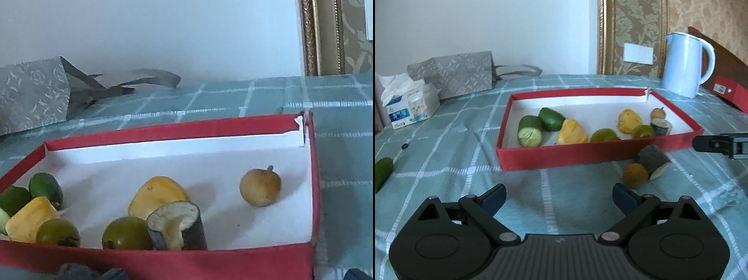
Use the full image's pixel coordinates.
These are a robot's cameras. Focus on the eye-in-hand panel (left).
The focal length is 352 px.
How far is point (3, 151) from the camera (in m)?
0.51
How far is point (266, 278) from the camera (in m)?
0.20
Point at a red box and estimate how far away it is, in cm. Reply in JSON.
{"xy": [199, 265], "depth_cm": 19.6}
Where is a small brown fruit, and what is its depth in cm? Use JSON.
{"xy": [260, 188], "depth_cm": 26.0}
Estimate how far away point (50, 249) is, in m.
0.21
